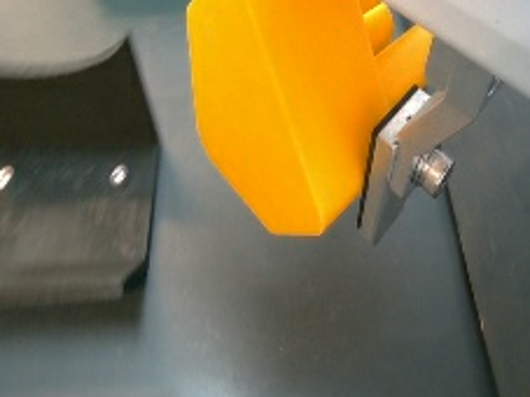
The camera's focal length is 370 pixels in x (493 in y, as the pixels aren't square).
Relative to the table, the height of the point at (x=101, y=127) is 2.2 cm.
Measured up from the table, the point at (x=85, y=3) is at 0.0 cm.
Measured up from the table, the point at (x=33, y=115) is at 3.2 cm.
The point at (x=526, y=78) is 17.0 cm above the table.
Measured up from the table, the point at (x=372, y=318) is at 0.0 cm.
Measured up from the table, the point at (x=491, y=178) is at 2.8 cm.
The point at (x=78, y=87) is 4.9 cm above the table.
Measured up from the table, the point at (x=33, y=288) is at 3.8 cm.
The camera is 21.4 cm above the table.
